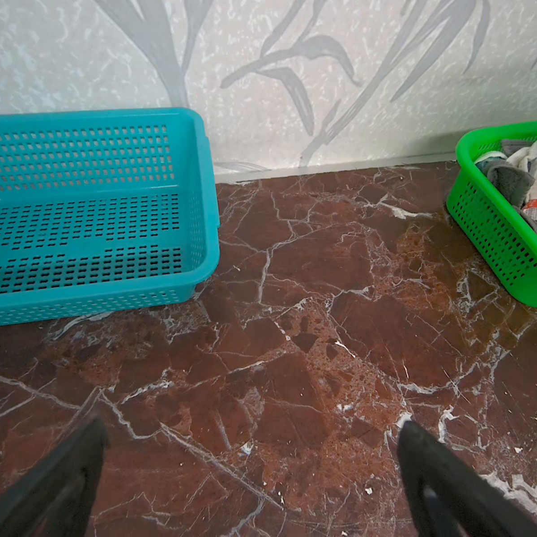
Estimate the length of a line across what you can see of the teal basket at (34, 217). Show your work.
True span ~ 24.9 cm
Edges: (12, 115), (22, 321)
Span in the image = sqrt((22 - 12)**2 + (321 - 115)**2) = 206 px
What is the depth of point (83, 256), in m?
0.406
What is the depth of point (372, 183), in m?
0.515
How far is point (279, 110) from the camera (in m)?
0.466
